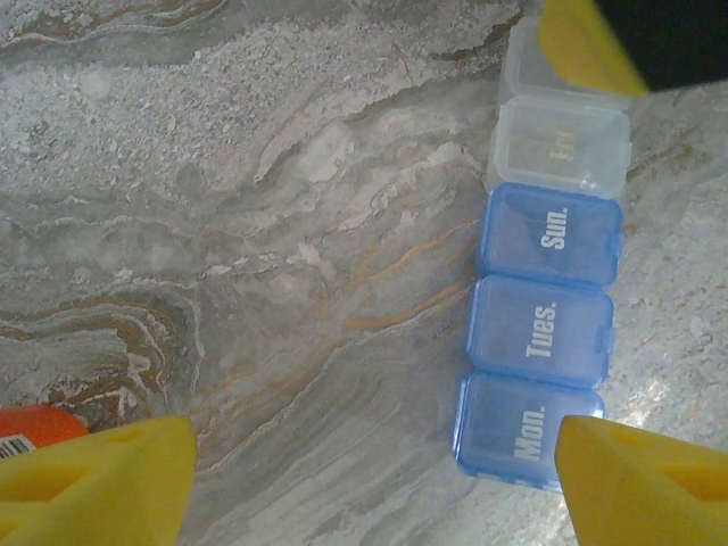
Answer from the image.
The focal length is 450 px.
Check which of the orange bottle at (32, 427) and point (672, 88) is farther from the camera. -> orange bottle at (32, 427)
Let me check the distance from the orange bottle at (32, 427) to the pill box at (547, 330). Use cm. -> 15.0
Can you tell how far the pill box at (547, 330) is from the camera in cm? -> 12.7
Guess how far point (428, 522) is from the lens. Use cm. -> 14.0
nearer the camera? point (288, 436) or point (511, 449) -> point (511, 449)
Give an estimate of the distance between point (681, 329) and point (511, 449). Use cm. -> 7.6
